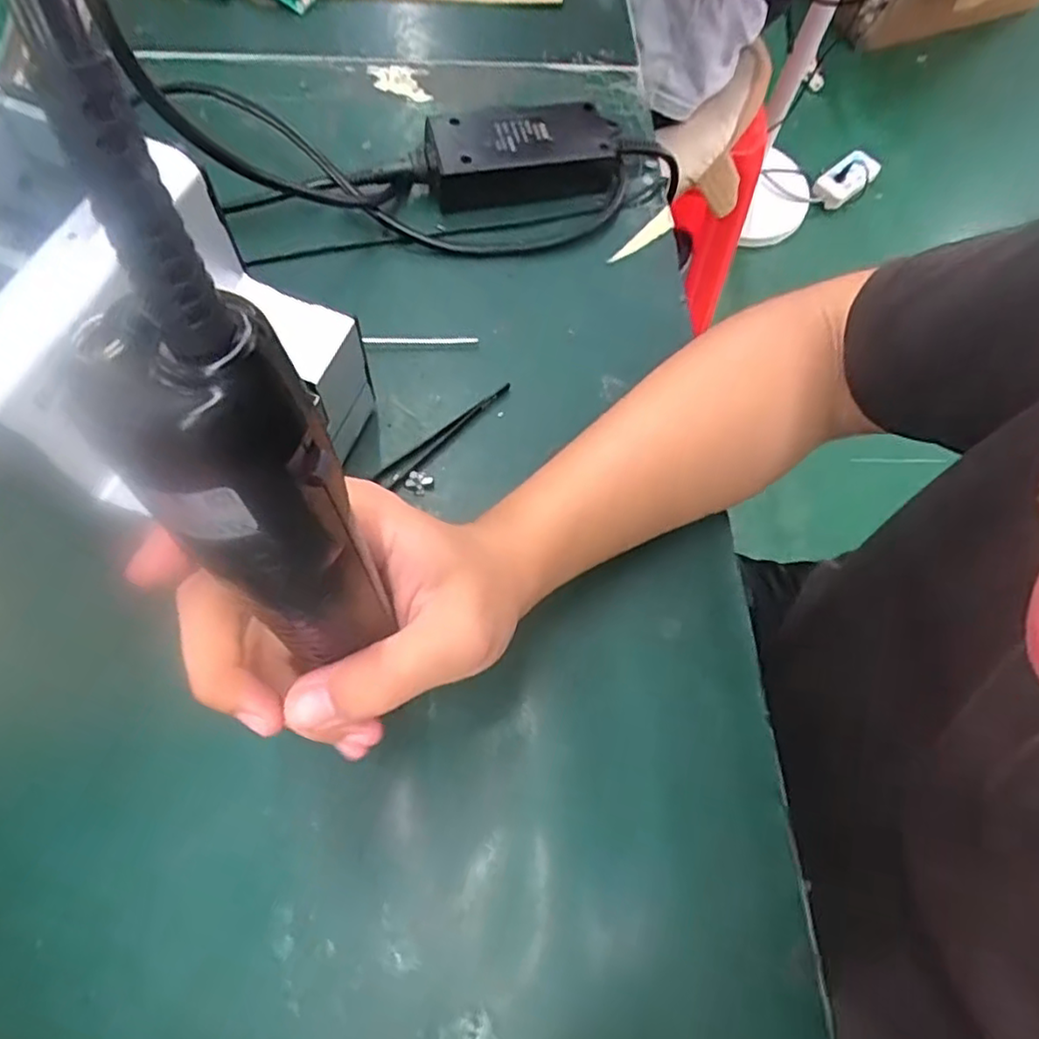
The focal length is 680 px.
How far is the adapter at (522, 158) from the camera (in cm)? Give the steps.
Opposite edges: (424, 154), (620, 131)
Physical size ≈ 12.8 cm
Size in pixels = sqrt((620 - 424)^2 + (154 - 131)^2) = 197 px
Depth = focal length * physical size / size in pixels = 680 * 12.8 / 197 = 44.2 cm
